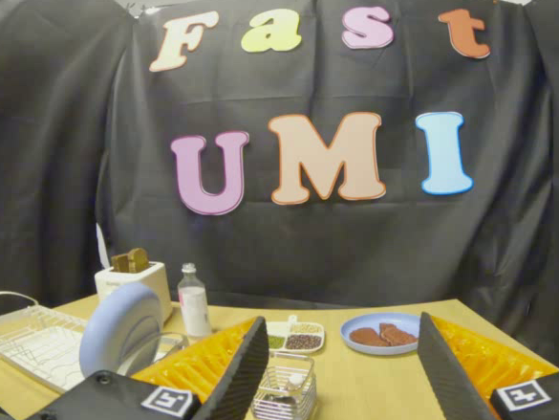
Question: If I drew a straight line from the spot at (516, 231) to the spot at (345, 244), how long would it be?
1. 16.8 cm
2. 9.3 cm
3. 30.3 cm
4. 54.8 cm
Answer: 4.

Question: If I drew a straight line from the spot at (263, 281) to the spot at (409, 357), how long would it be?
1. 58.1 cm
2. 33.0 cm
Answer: 1.

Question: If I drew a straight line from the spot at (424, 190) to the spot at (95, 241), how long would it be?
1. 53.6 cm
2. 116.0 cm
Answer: 2.

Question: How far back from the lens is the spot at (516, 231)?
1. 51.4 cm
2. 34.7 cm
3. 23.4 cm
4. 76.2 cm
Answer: 4.

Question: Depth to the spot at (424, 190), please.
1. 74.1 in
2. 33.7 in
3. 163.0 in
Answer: 2.

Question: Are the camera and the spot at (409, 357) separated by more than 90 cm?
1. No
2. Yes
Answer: 1.

